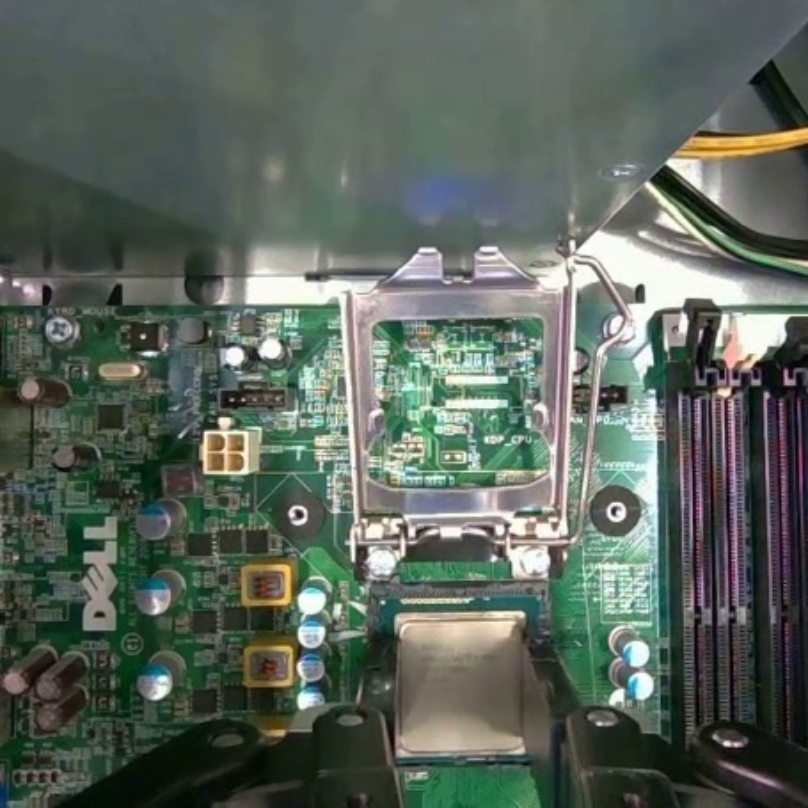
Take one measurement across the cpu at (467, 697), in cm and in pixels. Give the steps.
Physical size: about 3.2 cm
Edges: (467, 613), (467, 757)
Apparent size = 757 - 613 = 144 px
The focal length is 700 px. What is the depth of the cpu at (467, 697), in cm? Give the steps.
Distance from the camera = focal length * physical size / apparent size = 700 * 3.2 / 144 = 15.6 cm
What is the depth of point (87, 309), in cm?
16.7
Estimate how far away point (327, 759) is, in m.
0.10
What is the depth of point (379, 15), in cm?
6.2
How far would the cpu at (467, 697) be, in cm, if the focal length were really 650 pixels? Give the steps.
Distance from the camera = focal length * physical size / apparent size = 650 * 3.2 / 144 = 14.4 cm
